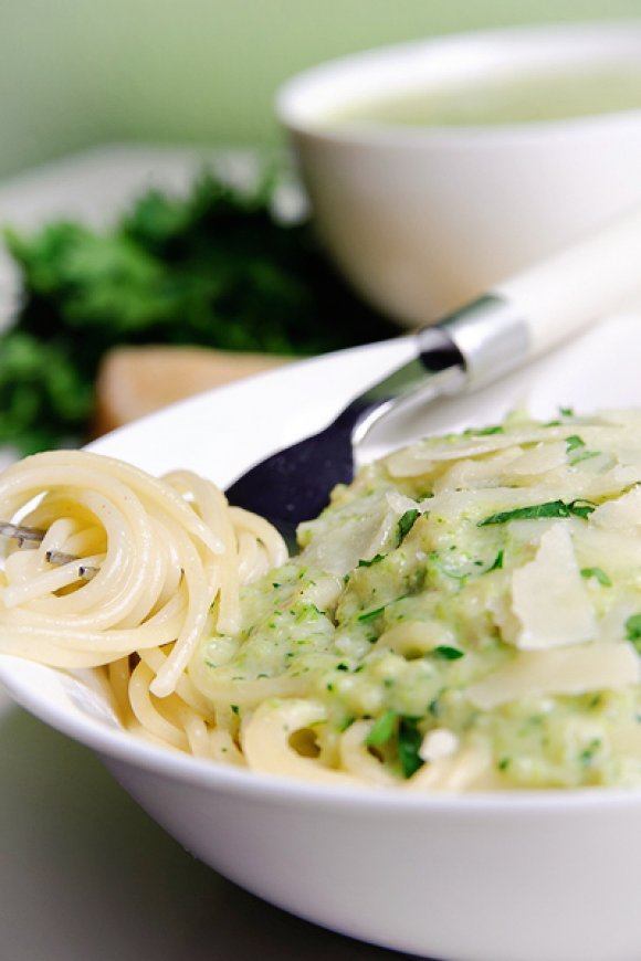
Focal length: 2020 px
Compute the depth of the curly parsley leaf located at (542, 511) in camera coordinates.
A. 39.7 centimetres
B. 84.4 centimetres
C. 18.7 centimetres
A
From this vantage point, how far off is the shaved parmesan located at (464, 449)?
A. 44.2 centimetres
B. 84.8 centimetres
A
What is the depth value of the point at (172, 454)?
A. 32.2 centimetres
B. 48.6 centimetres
B
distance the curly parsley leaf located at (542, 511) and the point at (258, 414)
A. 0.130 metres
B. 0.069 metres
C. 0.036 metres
A
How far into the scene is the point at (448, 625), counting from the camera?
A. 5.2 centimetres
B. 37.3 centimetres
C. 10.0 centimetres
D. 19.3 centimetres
B
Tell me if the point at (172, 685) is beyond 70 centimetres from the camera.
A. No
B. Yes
A
